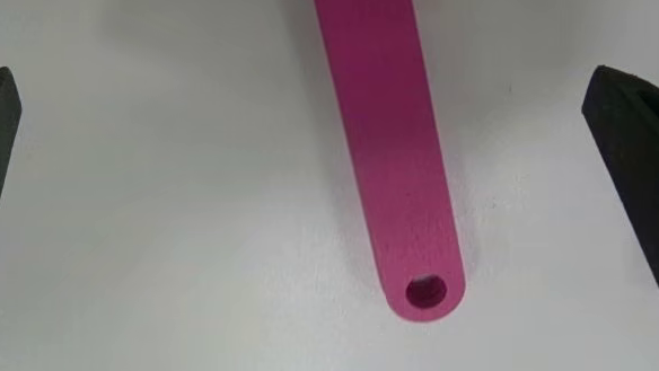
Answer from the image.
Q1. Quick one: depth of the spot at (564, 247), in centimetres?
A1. I'd estimate 17.1 centimetres.

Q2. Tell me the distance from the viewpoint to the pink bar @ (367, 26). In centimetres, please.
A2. 13.7 centimetres.

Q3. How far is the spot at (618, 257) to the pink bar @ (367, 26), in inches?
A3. Approximately 3.2 inches.

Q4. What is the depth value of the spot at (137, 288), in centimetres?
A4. 16.3 centimetres, roughly.

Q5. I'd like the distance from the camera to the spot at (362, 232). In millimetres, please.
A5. Estimated at 163 millimetres.

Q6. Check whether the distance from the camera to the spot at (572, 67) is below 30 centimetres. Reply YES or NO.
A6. YES

